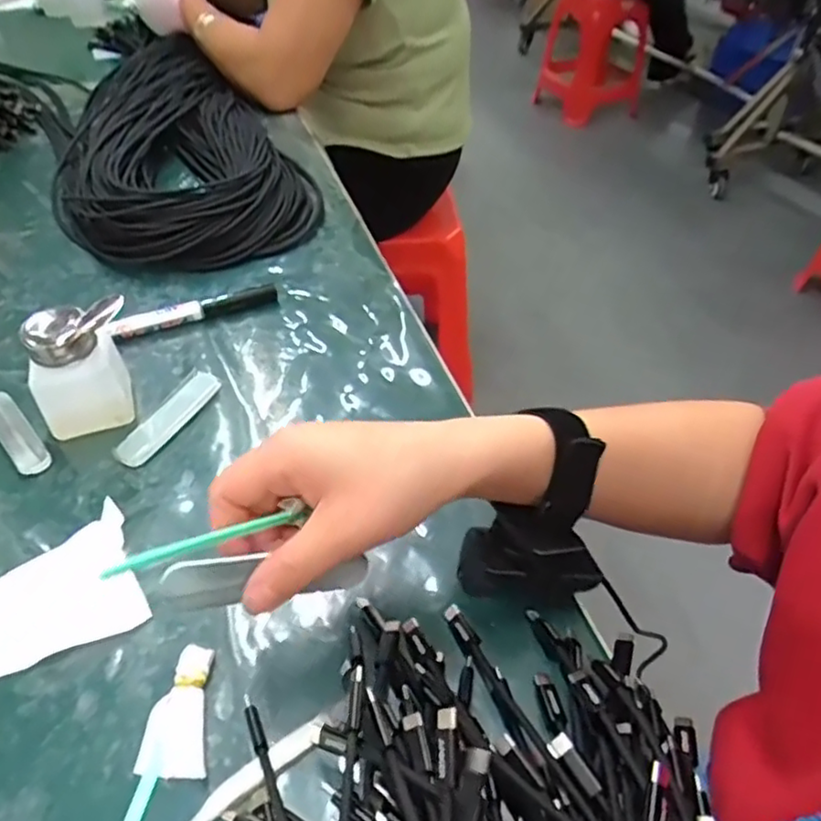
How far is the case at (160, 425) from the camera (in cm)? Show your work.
Opposite edges: (122, 464), (213, 374)
Actual span ≈ 8.7 cm
Apparent span = √((213 - 122)² + (464 - 374)²) = 128 px
Focal length ≈ 640 px
Depth = focal length × actual span / apparent span = 640 × 8.7 / 128 = 43.5 cm
